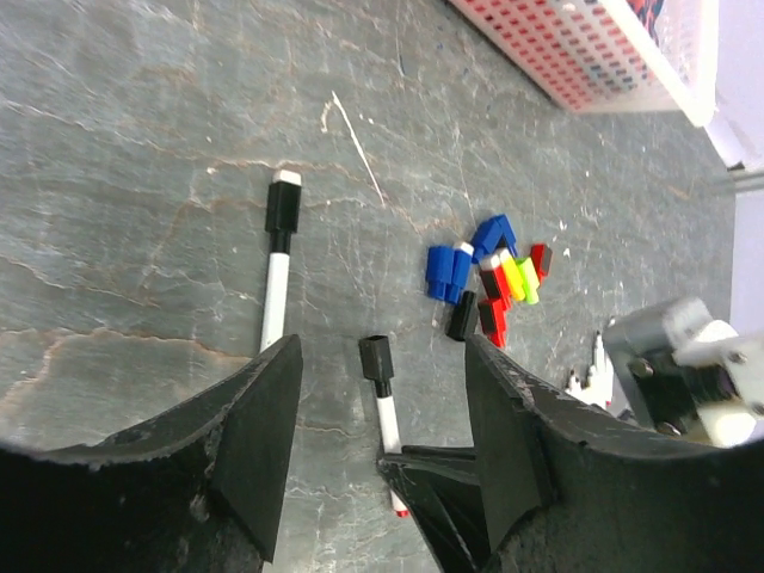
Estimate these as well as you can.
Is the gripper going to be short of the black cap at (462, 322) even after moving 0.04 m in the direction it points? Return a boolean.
true

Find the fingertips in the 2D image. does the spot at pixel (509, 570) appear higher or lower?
lower

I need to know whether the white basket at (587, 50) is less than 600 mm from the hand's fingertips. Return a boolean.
true

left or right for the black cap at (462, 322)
right

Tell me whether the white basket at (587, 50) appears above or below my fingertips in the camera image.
above

